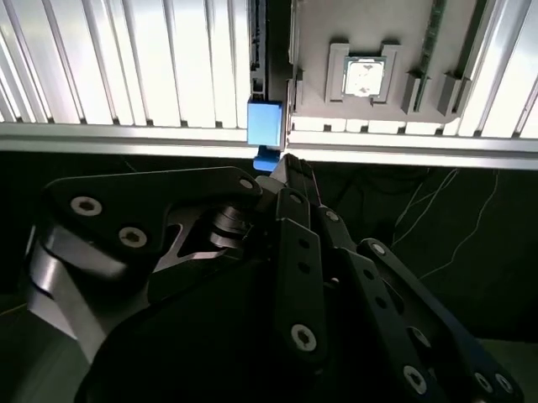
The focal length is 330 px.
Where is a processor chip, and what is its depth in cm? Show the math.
Position in the image: (363, 75)
Edges: (361, 97), (365, 58)
Size in the image = √((365 − 361)² + (97 − 58)²) = 39 px
Physical size ≈ 3.5 cm
Distance from the camera = focal length × physical size ÷ size in the image = 330 × 3.5 ÷ 39 = 29.6 cm
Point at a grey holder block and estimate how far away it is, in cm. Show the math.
Position in the image: (339, 50)
Edges: (333, 102), (340, 44)
Size in the image = √((340 − 333)² + (102 − 44)²) = 58 px
Physical size ≈ 5.2 cm
Distance from the camera = focal length × physical size ÷ size in the image = 330 × 5.2 ÷ 58 = 29.6 cm
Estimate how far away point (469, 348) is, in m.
0.09
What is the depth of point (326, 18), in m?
0.30
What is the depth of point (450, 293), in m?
1.65
